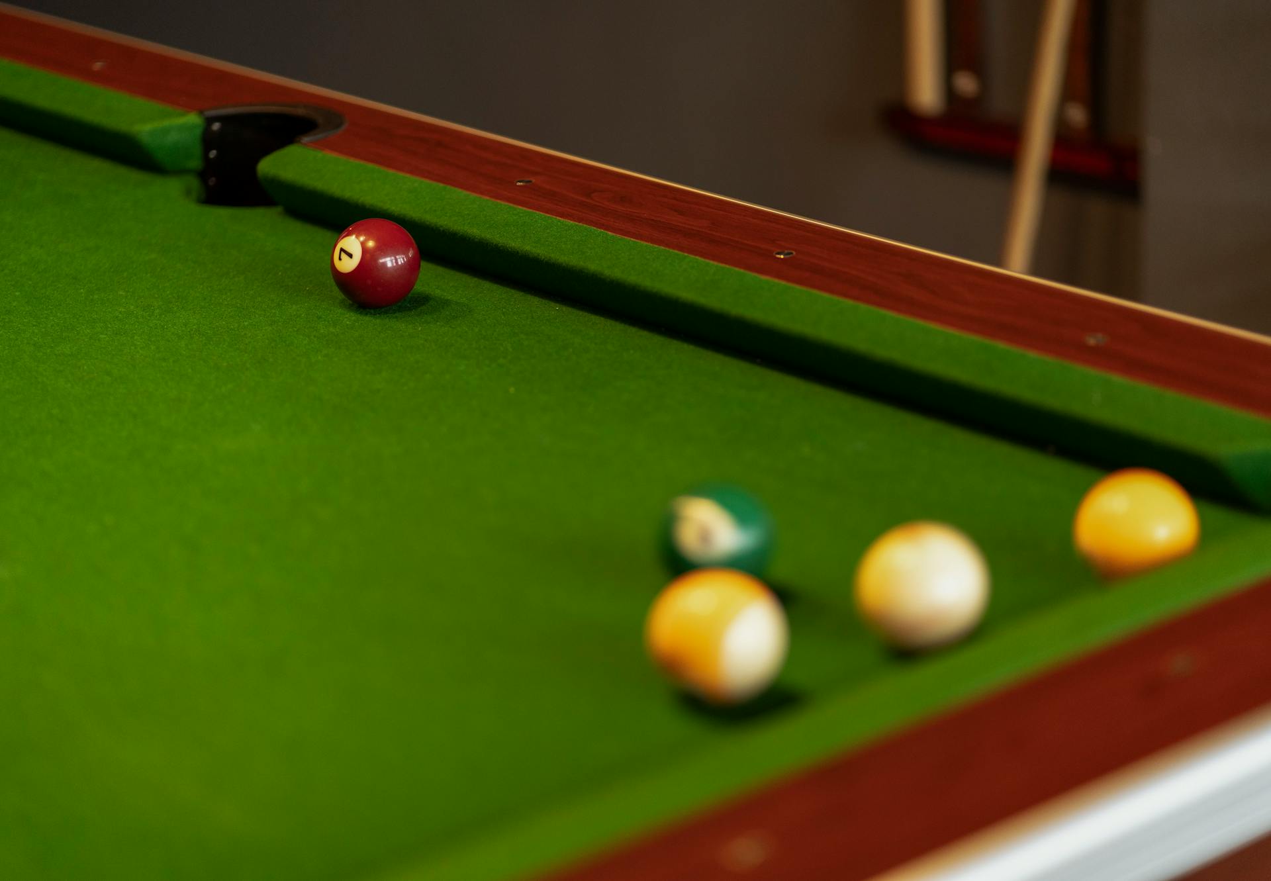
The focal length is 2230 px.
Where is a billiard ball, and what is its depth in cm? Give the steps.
Position in the image: (718, 635)
Edges: (652, 605), (783, 662)
Size in pixels = √((783 - 652)² + (662 - 605)²) = 143 px
True size ≈ 5.7 cm
Depth = focal length × true size / size in pixels = 2230 × 5.7 / 143 = 88.9 cm
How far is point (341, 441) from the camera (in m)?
1.162
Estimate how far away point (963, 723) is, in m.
0.849
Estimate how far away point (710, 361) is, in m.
1.260
